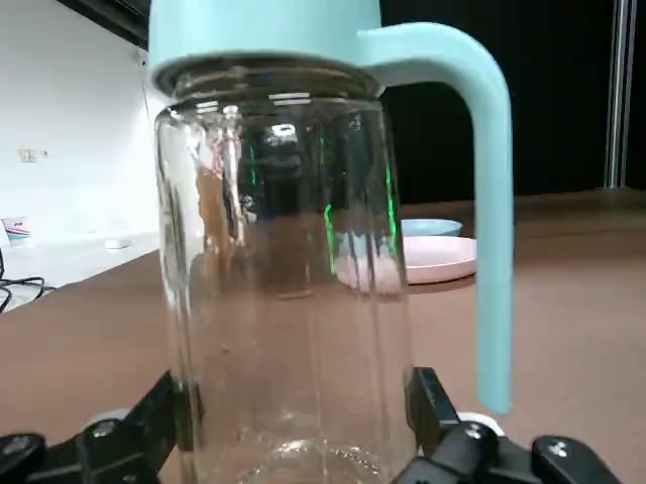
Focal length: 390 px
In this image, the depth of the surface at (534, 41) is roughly 1080 millimeters.
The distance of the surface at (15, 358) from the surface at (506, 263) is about 391 millimeters.
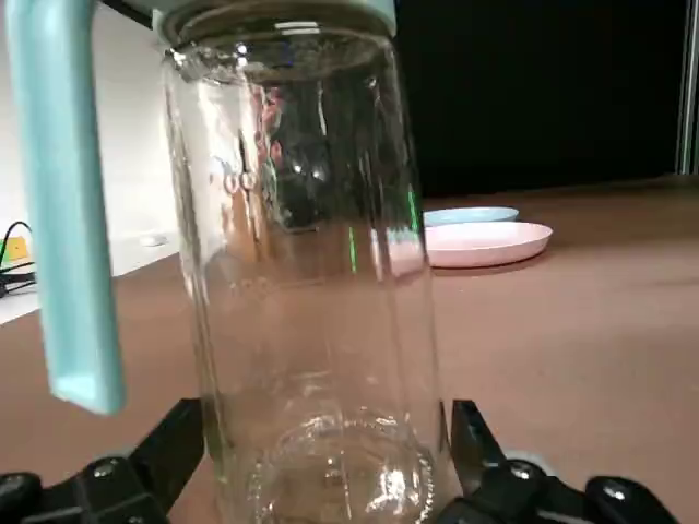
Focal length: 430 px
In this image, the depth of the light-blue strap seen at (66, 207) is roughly 72 millimeters.
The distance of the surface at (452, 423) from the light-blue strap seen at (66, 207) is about 116 millimeters.
